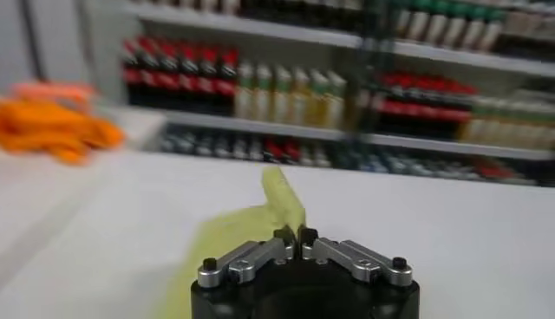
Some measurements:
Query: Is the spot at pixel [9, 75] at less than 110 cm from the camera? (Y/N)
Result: N.
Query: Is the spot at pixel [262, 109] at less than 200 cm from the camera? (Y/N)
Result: Y.
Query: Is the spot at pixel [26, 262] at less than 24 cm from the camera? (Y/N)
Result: N.
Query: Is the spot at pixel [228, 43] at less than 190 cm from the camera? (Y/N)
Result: Y.
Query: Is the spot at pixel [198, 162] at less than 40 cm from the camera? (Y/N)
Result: N.
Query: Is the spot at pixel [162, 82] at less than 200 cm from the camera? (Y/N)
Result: Y.
